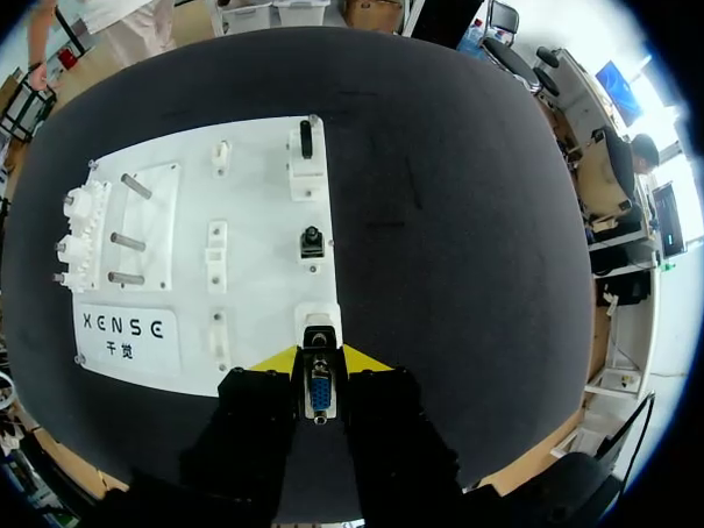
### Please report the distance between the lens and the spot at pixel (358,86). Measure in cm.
Looks like 23.3 cm.

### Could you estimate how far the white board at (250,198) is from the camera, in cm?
Roughly 18.7 cm from the viewpoint.

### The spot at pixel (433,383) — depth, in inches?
The depth is 8.1 in.

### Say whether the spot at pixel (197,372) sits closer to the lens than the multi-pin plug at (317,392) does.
No.

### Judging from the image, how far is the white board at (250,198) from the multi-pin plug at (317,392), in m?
Roughly 0.161 m.

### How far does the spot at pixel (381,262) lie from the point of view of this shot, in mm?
It's 209 mm away.

